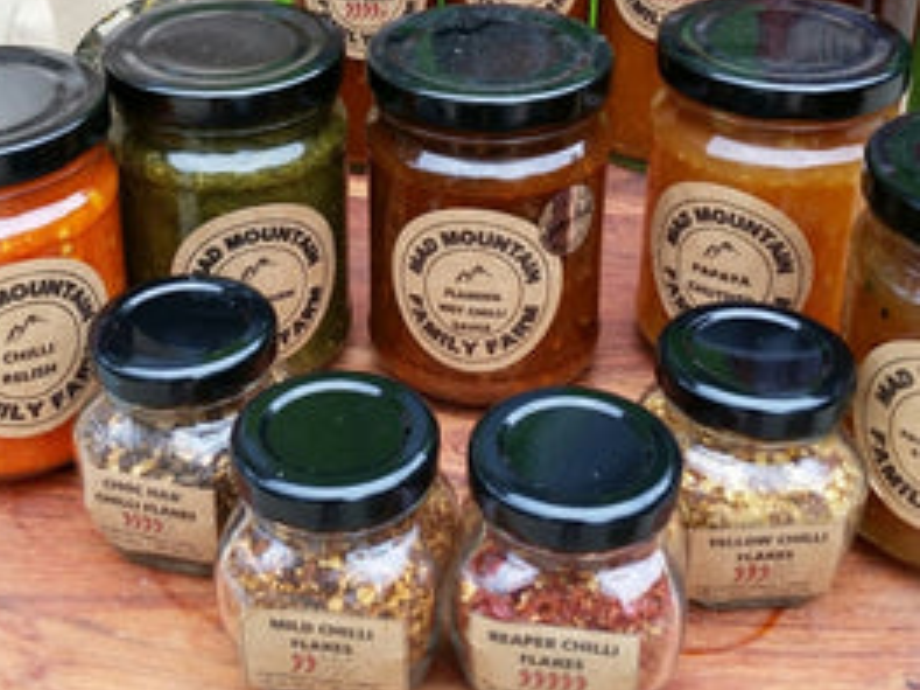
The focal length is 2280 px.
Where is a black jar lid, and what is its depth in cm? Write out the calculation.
Location: (781, 57)
Edges: (659, 47), (907, 68)
Apparent span = √((907 - 659)² + (68 - 47)²) = 249 px
Real span ≈ 6.5 cm
Distance from the camera = focal length × real span / apparent span = 2280 × 6.5 / 249 = 59.5 cm
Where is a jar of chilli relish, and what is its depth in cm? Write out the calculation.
Location: (487, 197)
Edges: (480, 404), (491, 5)
Apparent span = √((491 - 480)² + (404 - 5)²) = 399 px
Real span ≈ 10.5 cm
Distance from the camera = focal length × real span / apparent span = 2280 × 10.5 / 399 = 60.0 cm
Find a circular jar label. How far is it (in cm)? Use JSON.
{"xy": [15, 345], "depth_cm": 58.2}
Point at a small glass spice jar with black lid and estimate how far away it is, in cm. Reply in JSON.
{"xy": [571, 562], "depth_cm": 51.7}
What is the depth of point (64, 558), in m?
0.590
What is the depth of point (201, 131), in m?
0.587
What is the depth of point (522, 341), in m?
0.612
